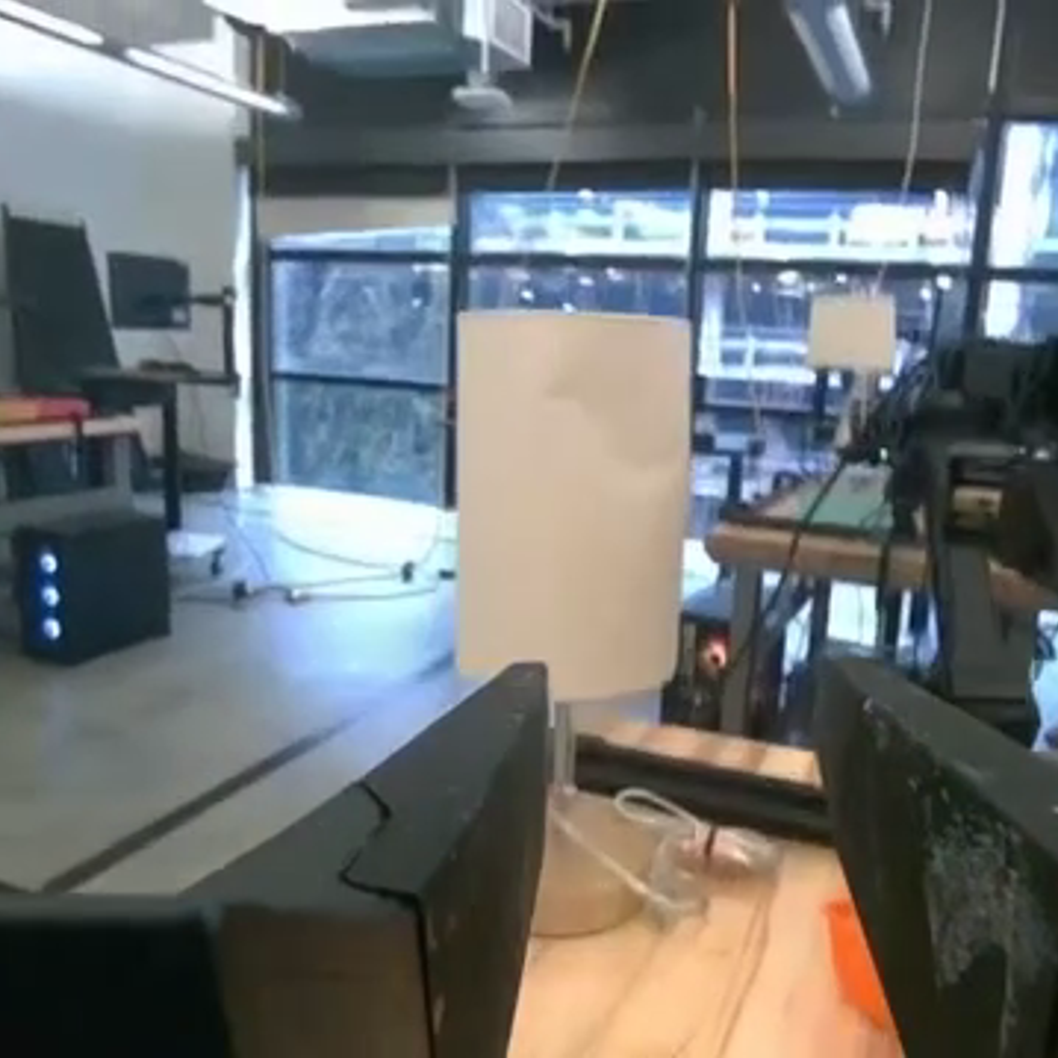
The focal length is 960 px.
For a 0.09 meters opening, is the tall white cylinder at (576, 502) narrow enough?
No

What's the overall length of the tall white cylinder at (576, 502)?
That's around 246 millimeters.

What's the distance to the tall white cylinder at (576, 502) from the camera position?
Around 601 millimeters.

